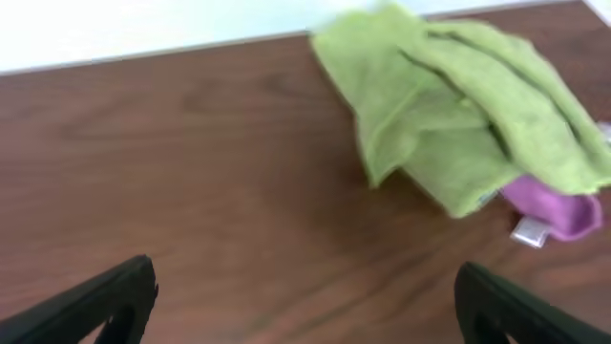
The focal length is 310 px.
* **the small white tag at (531, 230) left-right offset from the jaws (centimetres):** right by 19.5
* **the lime-green cloth at (474, 119) in-plane TCP correction (centimetres):** right by 14.3, up by 0.2
* **the purple cloth at (571, 213) left or right of hand:** right
